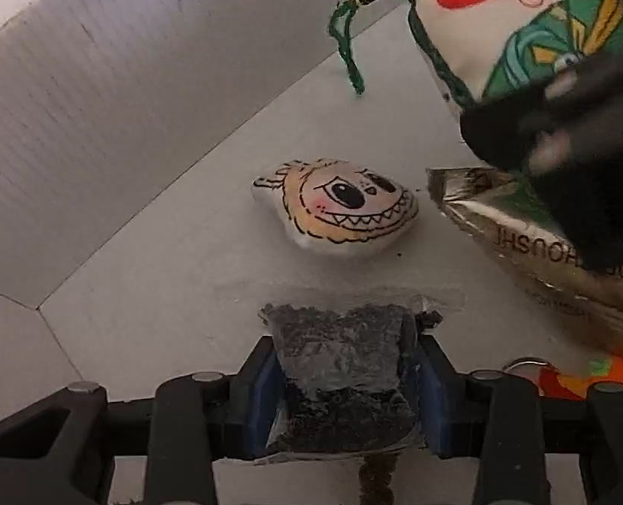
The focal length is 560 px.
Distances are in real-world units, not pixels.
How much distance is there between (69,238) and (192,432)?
16.3 cm

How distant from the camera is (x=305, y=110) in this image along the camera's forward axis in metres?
0.243

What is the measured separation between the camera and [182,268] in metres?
0.231

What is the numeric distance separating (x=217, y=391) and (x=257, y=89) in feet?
0.535

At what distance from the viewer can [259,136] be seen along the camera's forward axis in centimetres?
24.4

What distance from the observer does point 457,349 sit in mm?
198

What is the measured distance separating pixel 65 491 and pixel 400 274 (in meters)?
0.165

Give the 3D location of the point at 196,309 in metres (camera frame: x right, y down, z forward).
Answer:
(-0.047, 0.024, 0.225)

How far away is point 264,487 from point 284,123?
15.2cm

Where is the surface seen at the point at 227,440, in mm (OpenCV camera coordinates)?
(-16, 35, 99)

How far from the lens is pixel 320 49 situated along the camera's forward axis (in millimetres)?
242

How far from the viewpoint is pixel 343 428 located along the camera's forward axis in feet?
0.440

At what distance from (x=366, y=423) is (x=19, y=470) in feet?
0.286

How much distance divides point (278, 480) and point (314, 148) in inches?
5.34

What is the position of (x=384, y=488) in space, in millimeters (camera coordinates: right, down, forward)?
(25, 84, 186)

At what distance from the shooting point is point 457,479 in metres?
0.184

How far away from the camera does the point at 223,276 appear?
0.742ft

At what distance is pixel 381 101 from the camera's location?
0.776 ft
